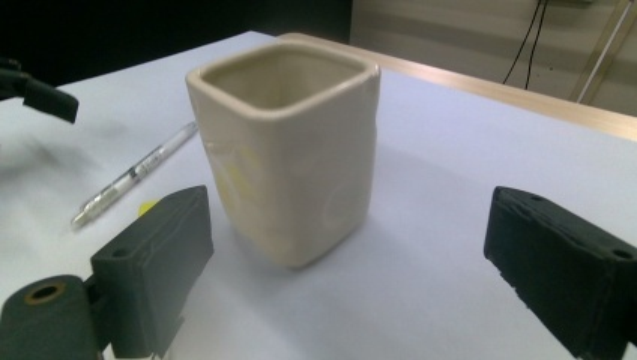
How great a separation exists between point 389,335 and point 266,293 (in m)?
0.070

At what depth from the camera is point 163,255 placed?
0.068m

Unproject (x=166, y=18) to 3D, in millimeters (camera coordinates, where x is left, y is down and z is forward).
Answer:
(399, -428, 854)

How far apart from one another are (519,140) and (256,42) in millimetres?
428

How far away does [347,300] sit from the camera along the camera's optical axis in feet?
0.590

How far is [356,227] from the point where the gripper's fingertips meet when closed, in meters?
0.113

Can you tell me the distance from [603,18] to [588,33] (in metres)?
0.051

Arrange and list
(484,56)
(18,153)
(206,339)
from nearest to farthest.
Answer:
(206,339)
(18,153)
(484,56)

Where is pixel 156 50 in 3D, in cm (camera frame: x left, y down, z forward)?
(42.8, -34.9, 86.6)

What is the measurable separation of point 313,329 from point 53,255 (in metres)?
0.179

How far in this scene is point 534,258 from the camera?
7.6 cm

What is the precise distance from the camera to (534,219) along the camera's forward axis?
0.246 feet

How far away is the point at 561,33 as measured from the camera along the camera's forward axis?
3.751ft

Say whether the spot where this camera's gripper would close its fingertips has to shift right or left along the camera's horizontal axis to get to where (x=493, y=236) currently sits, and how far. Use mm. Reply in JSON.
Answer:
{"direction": "right", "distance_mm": 40}

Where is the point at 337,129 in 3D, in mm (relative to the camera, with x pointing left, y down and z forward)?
(-9, -23, 150)

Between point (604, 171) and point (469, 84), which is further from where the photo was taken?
point (469, 84)

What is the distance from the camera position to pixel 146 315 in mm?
63

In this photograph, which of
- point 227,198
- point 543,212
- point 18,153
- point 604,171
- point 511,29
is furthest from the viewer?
point 511,29

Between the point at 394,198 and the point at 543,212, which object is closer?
the point at 543,212

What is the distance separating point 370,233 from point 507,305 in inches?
3.38

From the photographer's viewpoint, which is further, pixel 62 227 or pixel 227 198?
pixel 62 227

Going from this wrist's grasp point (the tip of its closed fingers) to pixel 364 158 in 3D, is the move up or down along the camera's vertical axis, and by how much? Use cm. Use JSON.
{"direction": "up", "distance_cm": 2.0}

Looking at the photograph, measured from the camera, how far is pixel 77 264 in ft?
0.675

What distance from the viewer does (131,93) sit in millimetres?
408

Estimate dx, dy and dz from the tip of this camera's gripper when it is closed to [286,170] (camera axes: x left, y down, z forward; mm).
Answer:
(23, -13, 31)

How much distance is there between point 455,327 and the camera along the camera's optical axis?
0.544ft

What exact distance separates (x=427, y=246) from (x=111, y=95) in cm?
41.3
